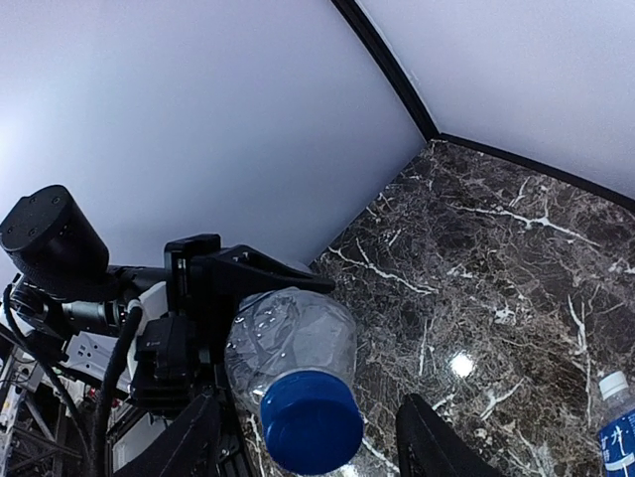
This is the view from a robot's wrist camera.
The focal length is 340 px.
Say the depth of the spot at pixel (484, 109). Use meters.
Approx. 0.541 m.
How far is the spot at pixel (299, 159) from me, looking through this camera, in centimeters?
Approx. 68.7 cm.
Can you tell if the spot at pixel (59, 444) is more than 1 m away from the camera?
Yes.
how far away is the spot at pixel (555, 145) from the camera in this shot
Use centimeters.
Approx. 44.1 cm.
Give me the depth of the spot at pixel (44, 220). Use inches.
Approx. 6.3 in.
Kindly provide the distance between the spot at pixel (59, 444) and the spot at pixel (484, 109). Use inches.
Approx. 165.3 in.
